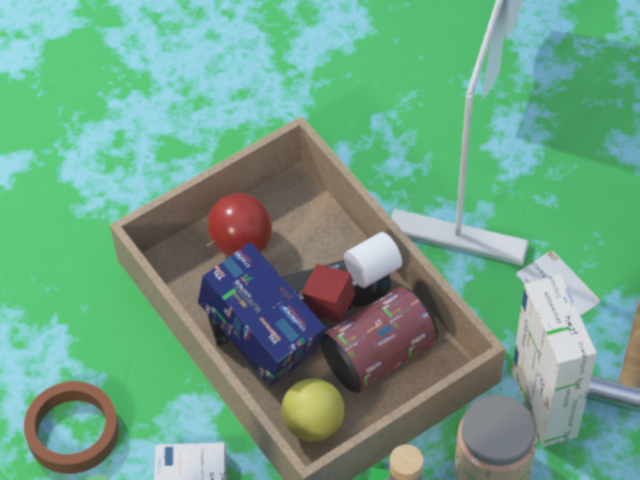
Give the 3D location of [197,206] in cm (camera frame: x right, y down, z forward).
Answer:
(-14.1, -3.9, 197.4)

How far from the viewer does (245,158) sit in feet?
6.44

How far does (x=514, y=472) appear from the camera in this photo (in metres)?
1.74

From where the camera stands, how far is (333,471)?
1.77 meters

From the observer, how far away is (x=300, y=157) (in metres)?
2.03

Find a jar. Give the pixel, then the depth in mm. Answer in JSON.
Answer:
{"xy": [496, 441], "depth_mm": 1723}

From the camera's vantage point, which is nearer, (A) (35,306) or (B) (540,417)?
(B) (540,417)

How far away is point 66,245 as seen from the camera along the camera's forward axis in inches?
78.17

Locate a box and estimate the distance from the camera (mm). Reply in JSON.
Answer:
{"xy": [260, 314], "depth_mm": 1806}

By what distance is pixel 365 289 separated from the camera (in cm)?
190.0

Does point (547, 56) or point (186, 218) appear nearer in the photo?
point (186, 218)

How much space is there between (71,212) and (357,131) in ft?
1.16

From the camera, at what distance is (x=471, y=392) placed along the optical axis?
6.053ft

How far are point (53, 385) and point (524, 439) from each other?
51.4cm

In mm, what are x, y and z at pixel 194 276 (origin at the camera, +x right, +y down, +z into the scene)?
(-143, 42, 1955)

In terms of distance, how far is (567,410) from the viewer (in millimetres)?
1773

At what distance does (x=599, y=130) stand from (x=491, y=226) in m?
0.19

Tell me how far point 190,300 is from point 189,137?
231 millimetres

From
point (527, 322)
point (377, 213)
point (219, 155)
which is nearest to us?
point (527, 322)
